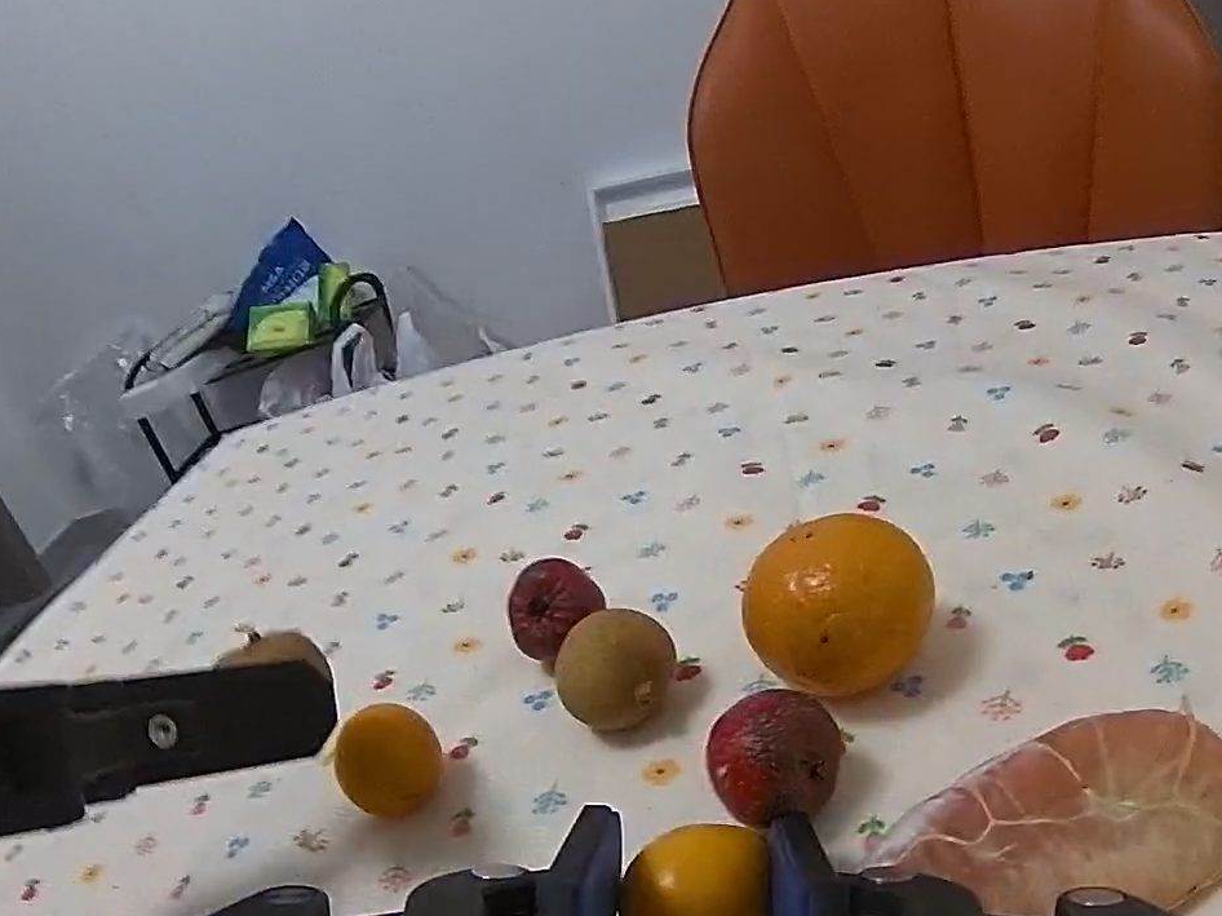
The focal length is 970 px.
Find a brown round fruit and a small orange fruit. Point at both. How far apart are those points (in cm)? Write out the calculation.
Brown round fruit: at (618, 669), depth ≈ 20.7 cm
Small orange fruit: at (388, 760), depth ≈ 20.2 cm
Difference in the image plane ≈ 5.5 cm
Depth difference = 20.7 − 20.2 = 0.5 cm
Total distance = √(difference in the image plane² + depth difference²) = √(5.5² + 0.5²) = 5.5 cm
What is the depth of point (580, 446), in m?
0.343
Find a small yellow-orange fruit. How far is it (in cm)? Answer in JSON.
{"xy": [695, 895], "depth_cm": 12.9}
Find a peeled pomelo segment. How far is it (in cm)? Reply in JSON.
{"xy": [1089, 809], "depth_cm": 14.5}
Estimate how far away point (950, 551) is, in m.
0.237
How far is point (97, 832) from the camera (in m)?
0.234
